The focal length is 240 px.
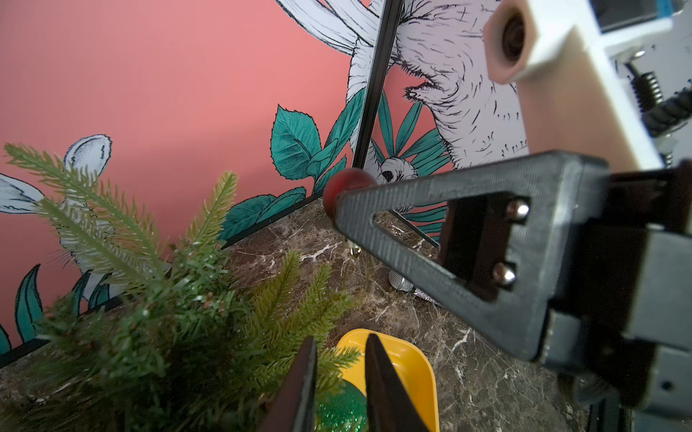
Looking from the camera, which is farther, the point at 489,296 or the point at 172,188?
the point at 172,188

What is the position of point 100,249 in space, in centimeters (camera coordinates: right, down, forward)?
(-14.1, 2.2, 14.2)

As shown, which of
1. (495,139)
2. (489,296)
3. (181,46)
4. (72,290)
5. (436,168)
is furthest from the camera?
(436,168)

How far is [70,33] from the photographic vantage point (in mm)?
277

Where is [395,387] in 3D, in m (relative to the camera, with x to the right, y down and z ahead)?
(0.015, 0.046, 0.067)

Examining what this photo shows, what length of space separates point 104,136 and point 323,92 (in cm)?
41.4

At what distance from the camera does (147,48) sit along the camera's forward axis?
33.0 cm

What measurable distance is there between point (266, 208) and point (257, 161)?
134mm

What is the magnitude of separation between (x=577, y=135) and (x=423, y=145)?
595 millimetres

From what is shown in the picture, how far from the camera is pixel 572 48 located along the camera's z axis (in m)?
0.088

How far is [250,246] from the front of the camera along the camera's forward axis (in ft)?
1.911

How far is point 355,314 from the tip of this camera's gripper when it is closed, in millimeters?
440

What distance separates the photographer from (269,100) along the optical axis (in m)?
0.496

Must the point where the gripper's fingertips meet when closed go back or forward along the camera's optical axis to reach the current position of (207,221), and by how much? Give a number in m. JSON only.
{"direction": "forward", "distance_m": 0.069}

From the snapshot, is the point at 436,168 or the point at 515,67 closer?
the point at 515,67

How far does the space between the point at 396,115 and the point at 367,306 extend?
0.481 metres

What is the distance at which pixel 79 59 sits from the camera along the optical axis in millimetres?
292

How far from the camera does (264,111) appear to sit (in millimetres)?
501

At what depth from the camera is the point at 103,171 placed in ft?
1.188

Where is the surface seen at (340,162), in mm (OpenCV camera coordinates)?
(1, -142, 772)

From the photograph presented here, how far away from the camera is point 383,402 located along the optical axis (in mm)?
63

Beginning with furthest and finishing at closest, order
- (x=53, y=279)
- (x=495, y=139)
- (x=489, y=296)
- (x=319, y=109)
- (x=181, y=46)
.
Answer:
(x=319, y=109) → (x=495, y=139) → (x=53, y=279) → (x=181, y=46) → (x=489, y=296)

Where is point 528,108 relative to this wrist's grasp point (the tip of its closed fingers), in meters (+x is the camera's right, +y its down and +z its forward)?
(0.087, -0.094, 0.017)

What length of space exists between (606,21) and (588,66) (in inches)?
0.80

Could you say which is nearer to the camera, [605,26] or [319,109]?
[605,26]

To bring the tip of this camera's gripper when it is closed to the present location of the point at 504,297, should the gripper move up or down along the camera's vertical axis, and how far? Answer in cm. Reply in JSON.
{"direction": "up", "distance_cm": 2.4}

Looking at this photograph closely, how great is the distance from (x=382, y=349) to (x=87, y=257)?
170 mm
